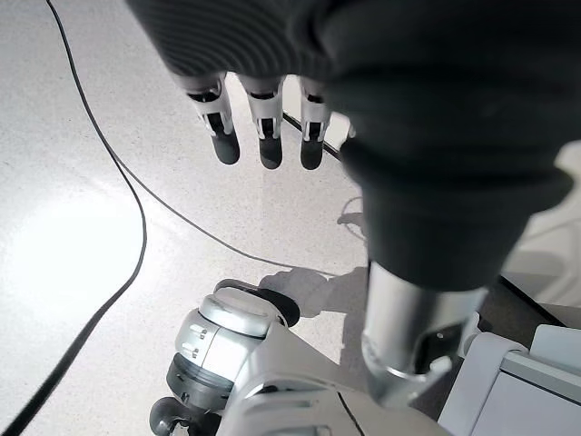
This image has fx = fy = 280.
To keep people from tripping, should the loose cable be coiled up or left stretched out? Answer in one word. Coiled
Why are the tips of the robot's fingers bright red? They aren't red; they're dark grey.
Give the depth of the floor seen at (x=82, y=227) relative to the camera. 58 cm
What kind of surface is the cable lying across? A pale, speckled floor
